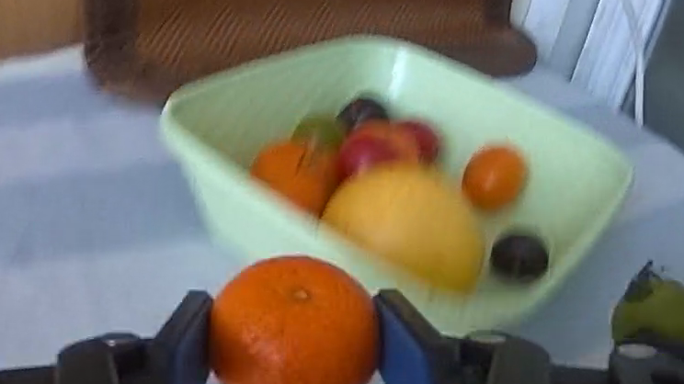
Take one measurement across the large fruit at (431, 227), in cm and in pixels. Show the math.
Real size: about 5.7 cm
Edge pixels: (346, 181), (483, 256)
Size in the image = sqrt((483 - 346)^2 + (256 - 181)^2) = 156 px
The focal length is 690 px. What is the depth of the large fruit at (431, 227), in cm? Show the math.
Depth = focal length * real size / size in the image = 690 * 5.7 / 156 = 25.2 cm
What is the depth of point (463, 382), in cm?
10.4
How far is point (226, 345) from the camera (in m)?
0.131
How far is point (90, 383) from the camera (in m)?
0.088
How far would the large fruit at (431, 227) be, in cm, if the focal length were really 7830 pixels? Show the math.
Depth = focal length * real size / size in the image = 7830 * 5.7 / 156 = 286.1 cm
